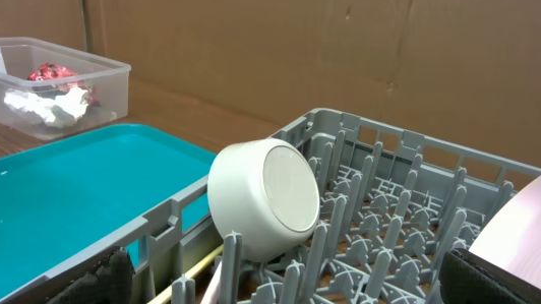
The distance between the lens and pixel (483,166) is forty-four centimetres.
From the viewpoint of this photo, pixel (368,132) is fifty centimetres away.
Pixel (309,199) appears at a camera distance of thirty-two centimetres.
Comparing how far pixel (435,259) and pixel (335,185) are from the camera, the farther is pixel (335,185).
